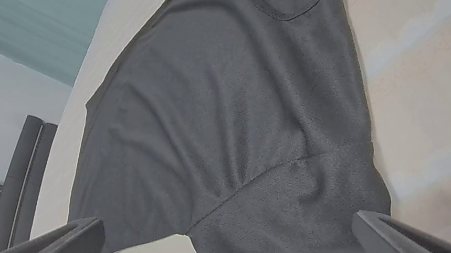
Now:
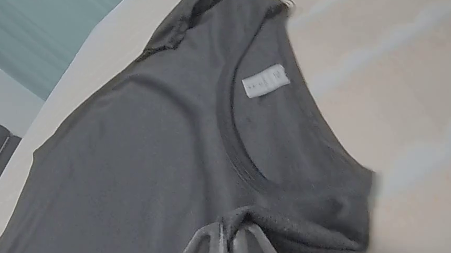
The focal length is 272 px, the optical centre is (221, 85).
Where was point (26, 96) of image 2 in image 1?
[52, 84]
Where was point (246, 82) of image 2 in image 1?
out of view
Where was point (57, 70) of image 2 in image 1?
[76, 54]
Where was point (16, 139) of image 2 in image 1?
[50, 124]
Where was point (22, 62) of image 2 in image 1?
[42, 53]
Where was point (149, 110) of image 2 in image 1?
[193, 20]
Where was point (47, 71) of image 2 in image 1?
[67, 57]
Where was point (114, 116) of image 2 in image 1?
[162, 39]
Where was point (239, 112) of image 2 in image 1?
out of view
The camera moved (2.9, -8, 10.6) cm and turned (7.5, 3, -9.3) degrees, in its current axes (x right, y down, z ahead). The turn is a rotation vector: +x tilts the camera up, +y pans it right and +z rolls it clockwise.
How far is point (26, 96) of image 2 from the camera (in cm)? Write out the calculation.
Same point in image 1: (52, 84)
Lens distortion: too large to triangulate
Depth by eye ≈ 227.1 cm
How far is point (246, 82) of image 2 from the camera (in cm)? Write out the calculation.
Same point in image 1: out of view, so can't triangulate
Depth by eye ≈ 20.8 cm
